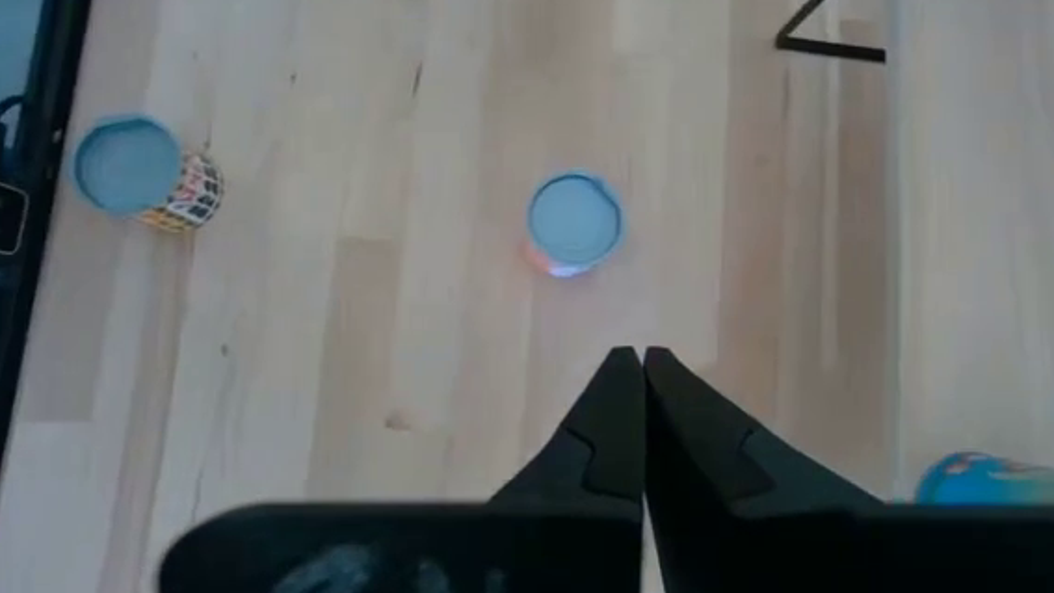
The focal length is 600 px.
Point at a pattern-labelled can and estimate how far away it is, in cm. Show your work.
Position in the image: (151, 179)
Edges: (122, 214), (174, 137)
Size in pixels = √((174 - 122)² + (214 - 137)²) = 93 px
Physical size ≈ 5.6 cm
Distance = focal length · physical size / size in pixels = 600 · 5.6 / 93 = 36.1 cm
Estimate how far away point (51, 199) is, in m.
0.408
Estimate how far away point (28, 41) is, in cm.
41.4
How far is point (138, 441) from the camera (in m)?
0.394
